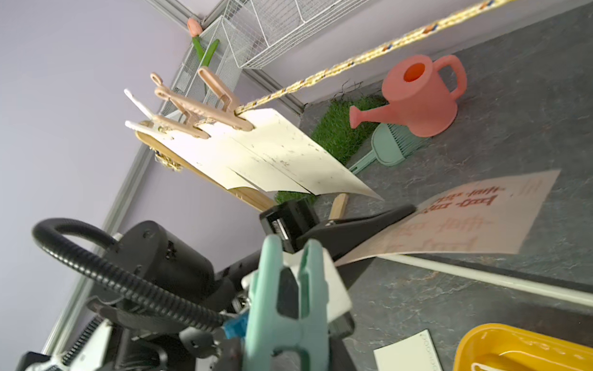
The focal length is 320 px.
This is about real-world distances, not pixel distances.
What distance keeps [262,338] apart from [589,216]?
0.51 meters

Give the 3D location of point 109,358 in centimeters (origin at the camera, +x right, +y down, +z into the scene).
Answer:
(-15.2, 12.9, 25.5)

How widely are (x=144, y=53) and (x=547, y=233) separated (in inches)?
35.62

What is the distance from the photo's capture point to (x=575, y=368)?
0.38 meters

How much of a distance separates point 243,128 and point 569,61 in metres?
0.54

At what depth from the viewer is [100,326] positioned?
0.28 metres

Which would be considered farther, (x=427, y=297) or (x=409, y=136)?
(x=409, y=136)

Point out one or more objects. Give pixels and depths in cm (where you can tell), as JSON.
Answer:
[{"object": "held postcard", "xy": [473, 218]}, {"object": "mint peg", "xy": [258, 332], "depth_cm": 8.5}]

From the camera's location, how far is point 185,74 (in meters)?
0.86

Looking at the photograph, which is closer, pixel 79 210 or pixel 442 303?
pixel 442 303

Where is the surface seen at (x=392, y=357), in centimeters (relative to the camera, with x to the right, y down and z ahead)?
(15.0, 25.3, 52.8)

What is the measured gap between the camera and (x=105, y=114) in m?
0.74

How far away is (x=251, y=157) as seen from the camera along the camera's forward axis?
0.35 metres

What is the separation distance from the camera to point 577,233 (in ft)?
1.41

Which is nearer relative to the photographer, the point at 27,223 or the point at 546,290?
the point at 546,290

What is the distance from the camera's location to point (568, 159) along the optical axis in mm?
466

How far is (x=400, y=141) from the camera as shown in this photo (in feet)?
2.24

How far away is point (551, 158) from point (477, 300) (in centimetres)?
21.7
